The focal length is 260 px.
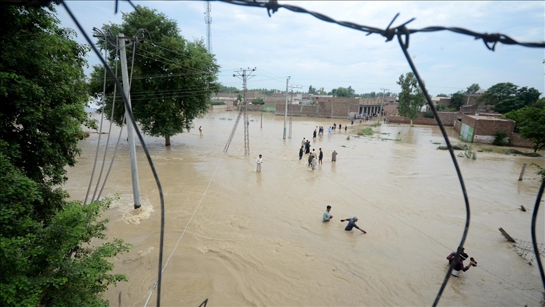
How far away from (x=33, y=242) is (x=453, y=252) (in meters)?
9.53

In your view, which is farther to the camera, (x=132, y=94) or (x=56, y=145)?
(x=132, y=94)

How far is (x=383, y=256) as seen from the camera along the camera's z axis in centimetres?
759

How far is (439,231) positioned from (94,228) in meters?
10.1

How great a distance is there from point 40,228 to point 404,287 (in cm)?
739

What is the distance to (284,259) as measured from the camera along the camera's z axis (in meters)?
7.34

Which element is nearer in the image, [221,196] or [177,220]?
[177,220]

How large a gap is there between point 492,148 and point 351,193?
72.3 feet

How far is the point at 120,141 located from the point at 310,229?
22.0 meters

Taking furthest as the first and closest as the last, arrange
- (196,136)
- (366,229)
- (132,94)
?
(196,136)
(132,94)
(366,229)

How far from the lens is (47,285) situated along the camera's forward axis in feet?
11.7

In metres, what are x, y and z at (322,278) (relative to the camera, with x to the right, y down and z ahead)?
(1.25, 3.13, 6.57)

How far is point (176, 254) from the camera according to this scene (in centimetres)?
739

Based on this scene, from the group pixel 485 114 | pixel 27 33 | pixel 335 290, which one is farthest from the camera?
pixel 485 114

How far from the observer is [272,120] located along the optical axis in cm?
5003

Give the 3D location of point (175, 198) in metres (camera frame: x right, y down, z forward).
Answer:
(-4.26, 1.99, 11.57)

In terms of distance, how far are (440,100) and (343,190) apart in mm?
66016

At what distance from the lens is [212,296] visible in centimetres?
592

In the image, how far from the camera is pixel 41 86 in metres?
5.06

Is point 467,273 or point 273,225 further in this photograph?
point 273,225

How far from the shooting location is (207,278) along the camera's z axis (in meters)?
6.50

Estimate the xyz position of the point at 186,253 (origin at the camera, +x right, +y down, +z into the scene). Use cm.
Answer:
(-244, 283, 745)

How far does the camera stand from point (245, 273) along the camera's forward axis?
22.1 feet
